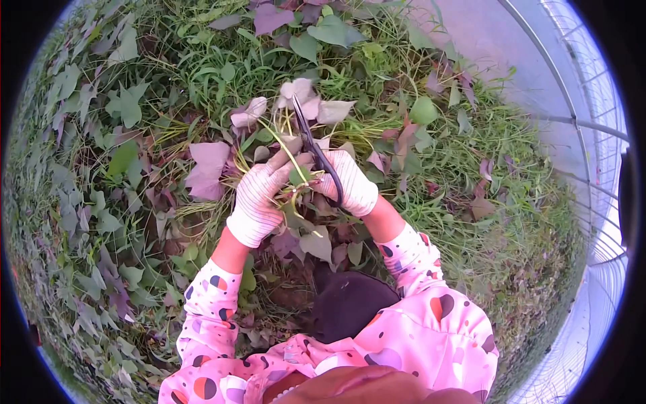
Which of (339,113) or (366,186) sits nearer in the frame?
(366,186)

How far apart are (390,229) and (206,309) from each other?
0.342 metres

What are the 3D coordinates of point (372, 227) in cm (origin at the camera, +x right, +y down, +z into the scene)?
(9.2, 4.7, 34.4)

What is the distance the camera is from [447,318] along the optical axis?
12.4 centimetres

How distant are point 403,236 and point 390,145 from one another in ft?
0.666

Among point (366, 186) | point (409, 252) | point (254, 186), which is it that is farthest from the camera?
point (409, 252)

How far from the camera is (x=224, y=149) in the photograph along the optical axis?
37.0 cm

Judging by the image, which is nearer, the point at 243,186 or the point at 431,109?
the point at 243,186

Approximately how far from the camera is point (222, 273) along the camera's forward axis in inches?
11.47

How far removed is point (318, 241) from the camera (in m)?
0.399

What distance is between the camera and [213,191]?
0.388 m

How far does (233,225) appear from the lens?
0.952ft

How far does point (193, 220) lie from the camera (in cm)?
52.9

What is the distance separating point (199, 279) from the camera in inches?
11.85

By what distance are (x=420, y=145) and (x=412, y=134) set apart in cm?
4.4

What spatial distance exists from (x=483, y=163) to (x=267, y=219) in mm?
570

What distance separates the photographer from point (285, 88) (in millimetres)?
342

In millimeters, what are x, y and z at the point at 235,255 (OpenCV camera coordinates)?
(-131, 87, 298)

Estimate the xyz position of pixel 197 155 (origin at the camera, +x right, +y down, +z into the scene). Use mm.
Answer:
(-242, -90, 357)

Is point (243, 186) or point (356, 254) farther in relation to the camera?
point (356, 254)

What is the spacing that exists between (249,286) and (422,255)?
1.113 ft

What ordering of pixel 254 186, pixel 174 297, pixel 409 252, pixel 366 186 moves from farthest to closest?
pixel 174 297 → pixel 409 252 → pixel 366 186 → pixel 254 186

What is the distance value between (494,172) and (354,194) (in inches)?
21.29
